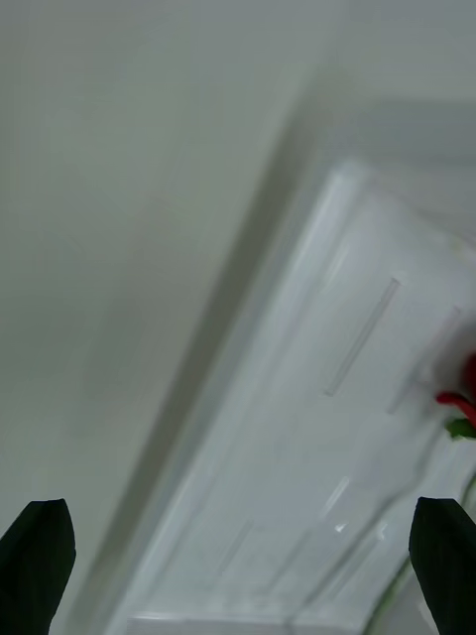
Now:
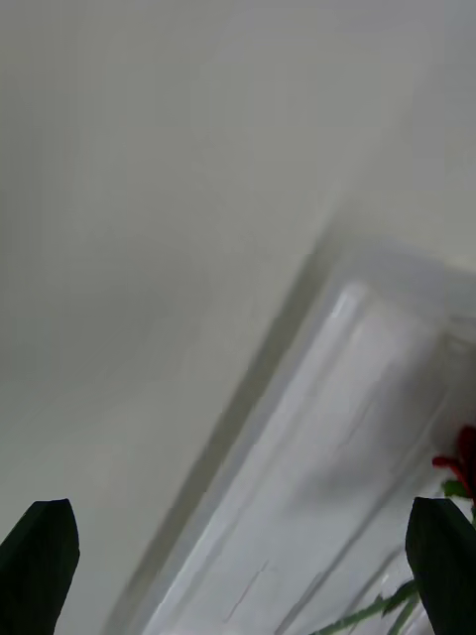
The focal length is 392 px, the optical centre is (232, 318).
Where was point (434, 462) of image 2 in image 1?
[438, 400]
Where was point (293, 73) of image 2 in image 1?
out of view
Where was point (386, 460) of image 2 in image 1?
[383, 401]
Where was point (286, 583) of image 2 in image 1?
[274, 543]
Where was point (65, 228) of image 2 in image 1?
out of view
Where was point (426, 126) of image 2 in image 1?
out of view
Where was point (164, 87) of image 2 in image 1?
out of view
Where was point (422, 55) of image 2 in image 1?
out of view
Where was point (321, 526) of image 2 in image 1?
[312, 480]
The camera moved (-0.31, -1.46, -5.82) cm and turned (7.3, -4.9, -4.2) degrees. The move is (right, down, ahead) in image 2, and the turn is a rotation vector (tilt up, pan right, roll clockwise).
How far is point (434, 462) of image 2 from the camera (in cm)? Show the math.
Same point in image 1: (438, 400)
Lens distortion: small
Without the rotation = (438, 400) rotated by (-7.3, 4.9, 4.2) degrees = (483, 477)
Parallax in x = 483 - 434 = 49 px
Pixels from centre = 483 - 232 = 251 px
Depth = (focal length * move right - pixels from centre * move ahead) / parallax = (392 * (-0.31) - 251 * (-5.82)) / 49 = (-121.52 - (-1460.82)) / 49 = 1339.3 / 49 = 27.3 cm
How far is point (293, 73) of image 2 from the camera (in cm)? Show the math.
Same point in image 1: out of view, so can't triangulate
Estimated depth ≈ 20.3 cm
